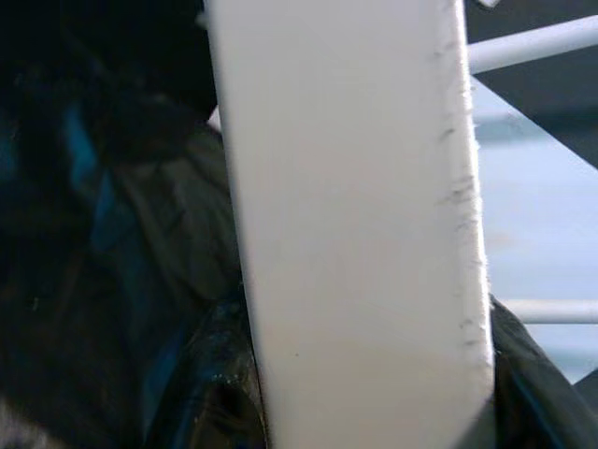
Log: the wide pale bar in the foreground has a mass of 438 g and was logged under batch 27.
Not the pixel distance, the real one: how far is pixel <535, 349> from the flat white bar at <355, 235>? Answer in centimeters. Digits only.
4.0
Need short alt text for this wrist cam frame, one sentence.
A wide pale bar with a rough right edge stands in front of dark, crinkled material and white rails.
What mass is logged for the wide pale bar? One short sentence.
The wide pale bar's logged mass is 438 g.
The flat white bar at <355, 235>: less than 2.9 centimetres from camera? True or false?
false
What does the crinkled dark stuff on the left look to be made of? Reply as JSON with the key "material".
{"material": "thin plastic"}
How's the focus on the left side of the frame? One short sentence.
The left side is dark and blurry, with little clear detail.
